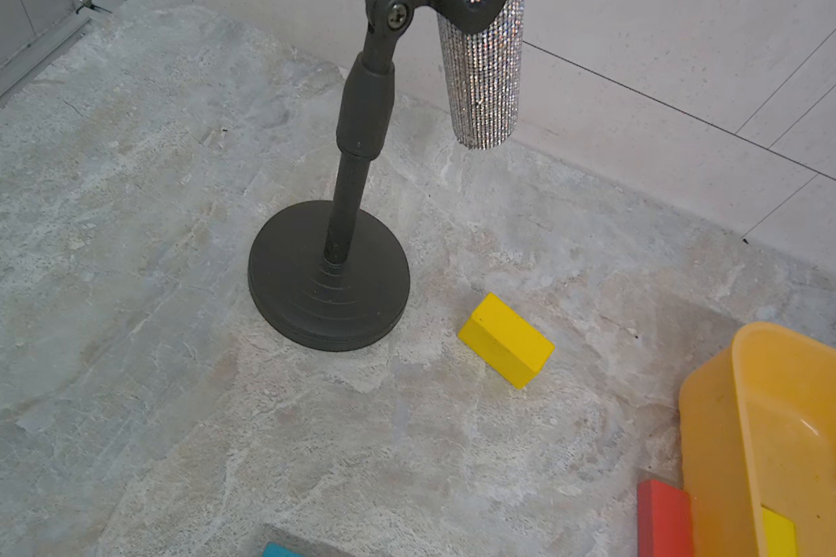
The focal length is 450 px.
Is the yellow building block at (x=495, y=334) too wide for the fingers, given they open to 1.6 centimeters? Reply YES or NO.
YES.
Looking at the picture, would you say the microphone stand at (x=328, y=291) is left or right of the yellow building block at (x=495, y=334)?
left
